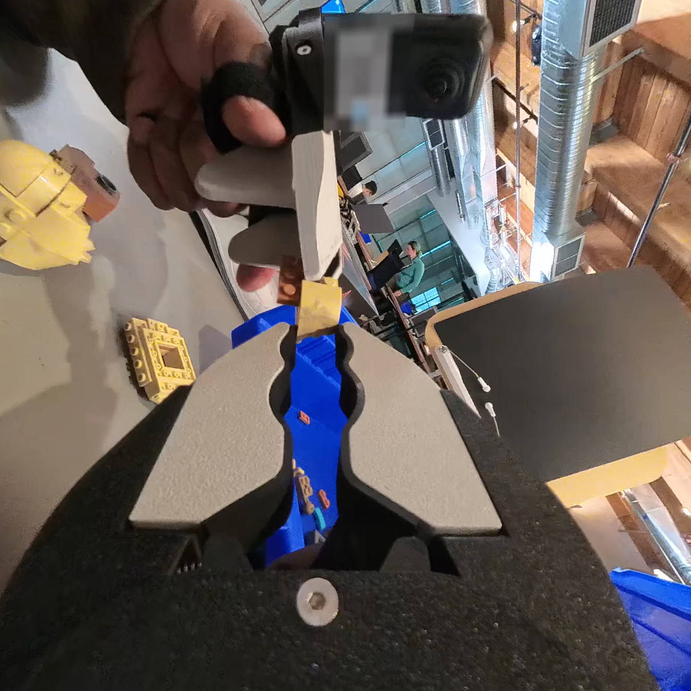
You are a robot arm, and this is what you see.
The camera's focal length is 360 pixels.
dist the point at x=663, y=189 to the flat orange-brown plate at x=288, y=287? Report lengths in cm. approximately 365.6 centimeters
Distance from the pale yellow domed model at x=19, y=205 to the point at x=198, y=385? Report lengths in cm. approximately 11.5 centimeters
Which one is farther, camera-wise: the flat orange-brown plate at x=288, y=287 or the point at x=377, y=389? the flat orange-brown plate at x=288, y=287
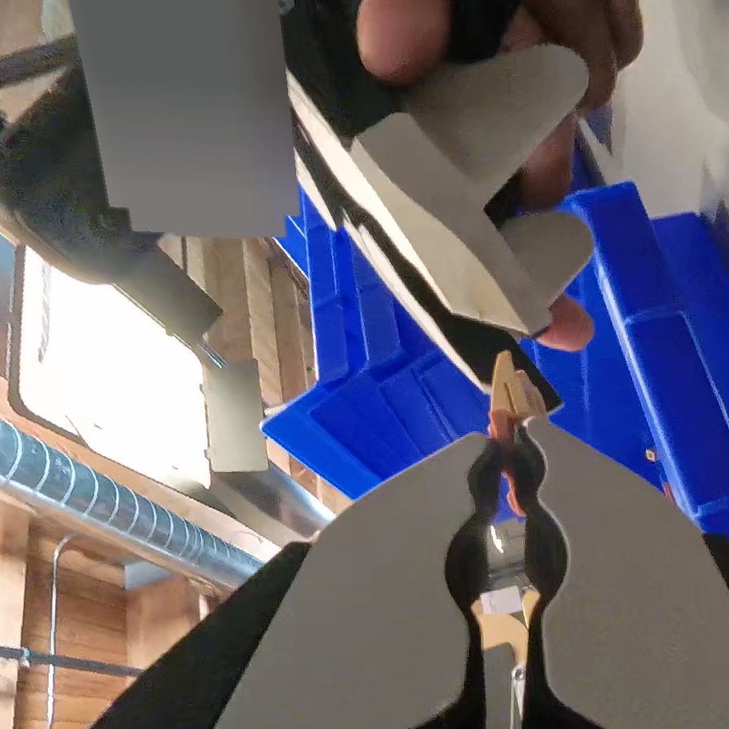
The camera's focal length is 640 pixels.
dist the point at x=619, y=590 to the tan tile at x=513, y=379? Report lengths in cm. approximately 7.1 centimeters
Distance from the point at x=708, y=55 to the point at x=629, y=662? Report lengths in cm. approximately 23.0 centimeters
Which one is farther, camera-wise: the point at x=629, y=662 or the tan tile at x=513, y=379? the tan tile at x=513, y=379
